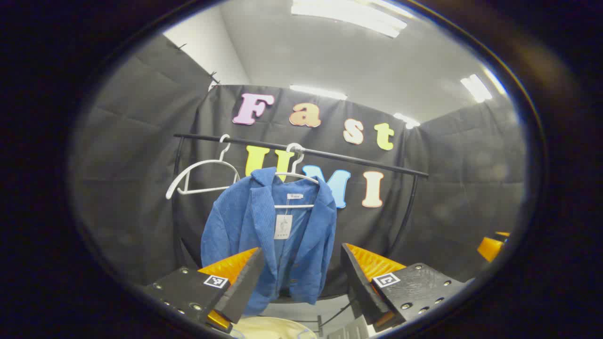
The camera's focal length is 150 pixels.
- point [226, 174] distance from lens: 37.1 inches
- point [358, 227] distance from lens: 38.3 inches
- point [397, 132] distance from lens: 39.3 inches
